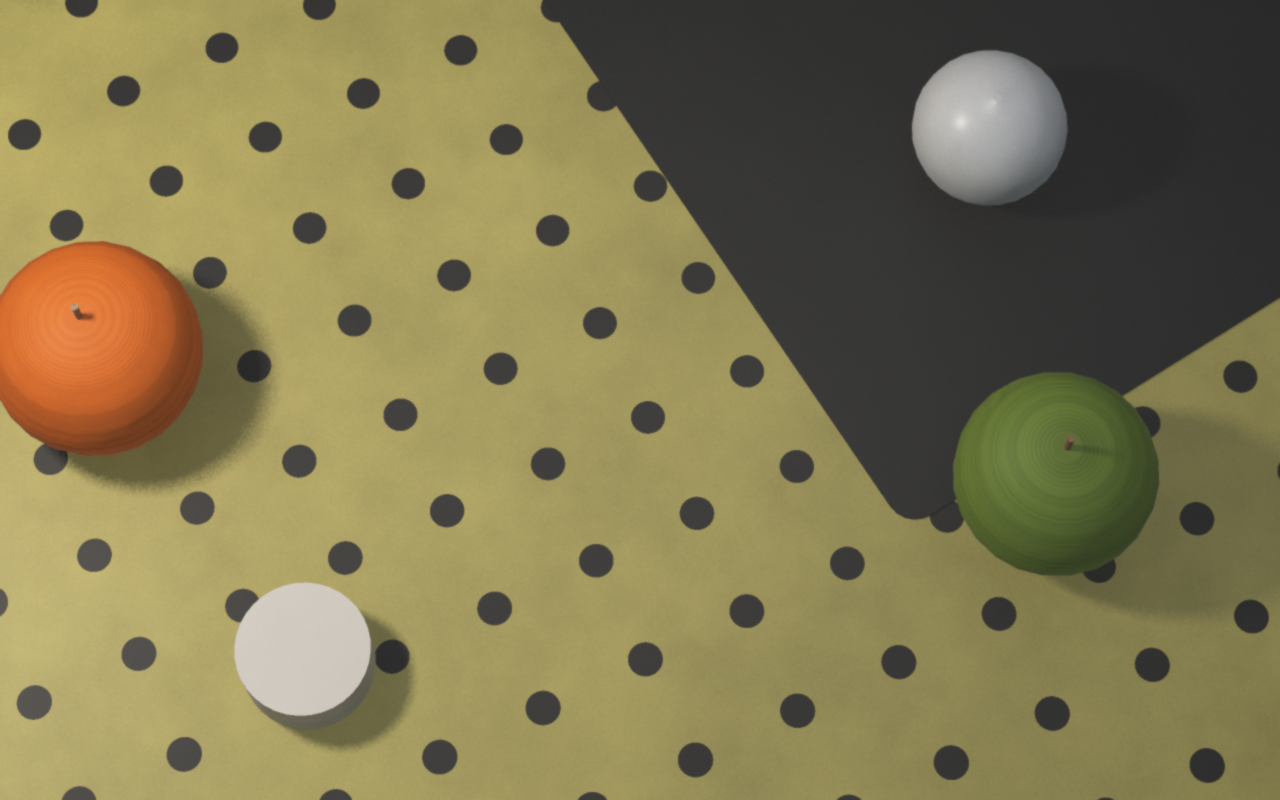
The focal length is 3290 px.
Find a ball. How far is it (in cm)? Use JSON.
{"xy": [989, 127], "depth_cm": 118.2}
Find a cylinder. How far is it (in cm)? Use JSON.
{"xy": [305, 655], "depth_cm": 115.7}
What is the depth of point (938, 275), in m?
1.223
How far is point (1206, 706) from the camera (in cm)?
117.5
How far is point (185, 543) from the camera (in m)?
1.193
